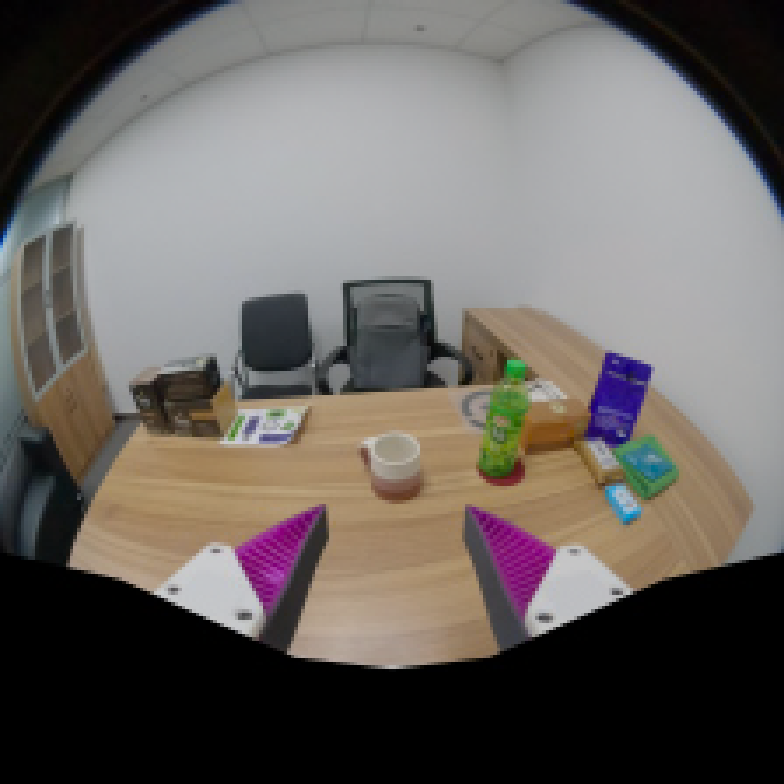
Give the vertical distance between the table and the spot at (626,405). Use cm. 9.5 cm
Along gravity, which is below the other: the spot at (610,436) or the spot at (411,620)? The spot at (411,620)
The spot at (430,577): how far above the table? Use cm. 0.0 cm
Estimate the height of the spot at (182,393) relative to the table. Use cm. 11.7 cm
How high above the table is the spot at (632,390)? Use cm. 12.9 cm
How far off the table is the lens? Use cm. 37.8 cm
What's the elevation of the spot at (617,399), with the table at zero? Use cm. 10.2 cm
